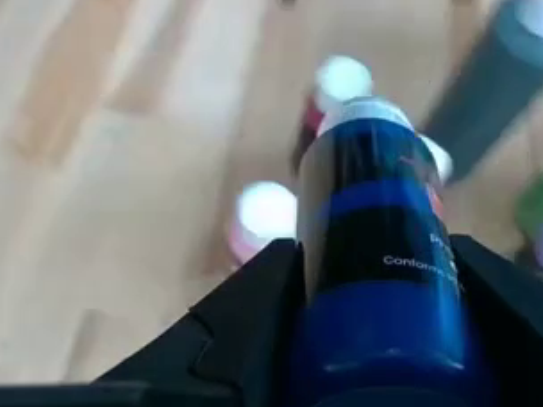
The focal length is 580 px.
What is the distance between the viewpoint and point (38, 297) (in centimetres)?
33.8

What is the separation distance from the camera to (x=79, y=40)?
41.3 centimetres

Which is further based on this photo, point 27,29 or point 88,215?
point 27,29

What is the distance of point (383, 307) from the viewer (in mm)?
79

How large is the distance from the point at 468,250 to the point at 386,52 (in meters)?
0.367

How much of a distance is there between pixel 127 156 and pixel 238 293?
1.024ft

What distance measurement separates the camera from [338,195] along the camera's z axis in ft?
0.338

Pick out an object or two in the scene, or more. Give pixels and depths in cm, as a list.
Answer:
- blue paint bottle (374, 254): 8.8 cm

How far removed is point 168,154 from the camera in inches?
15.07

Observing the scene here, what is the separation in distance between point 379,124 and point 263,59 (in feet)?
1.037

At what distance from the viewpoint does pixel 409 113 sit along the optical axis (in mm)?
416

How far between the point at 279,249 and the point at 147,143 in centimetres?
29.8

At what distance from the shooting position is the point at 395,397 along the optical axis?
0.073 metres

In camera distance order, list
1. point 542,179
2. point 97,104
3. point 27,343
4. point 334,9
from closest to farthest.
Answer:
point 27,343, point 542,179, point 97,104, point 334,9

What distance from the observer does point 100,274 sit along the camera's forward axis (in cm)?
34.7

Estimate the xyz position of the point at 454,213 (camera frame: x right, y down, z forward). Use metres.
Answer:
(0.125, 0.006, 0.386)

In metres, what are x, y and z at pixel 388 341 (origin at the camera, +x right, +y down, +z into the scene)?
(0.015, 0.018, 0.074)

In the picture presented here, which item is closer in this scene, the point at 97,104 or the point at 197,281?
the point at 197,281
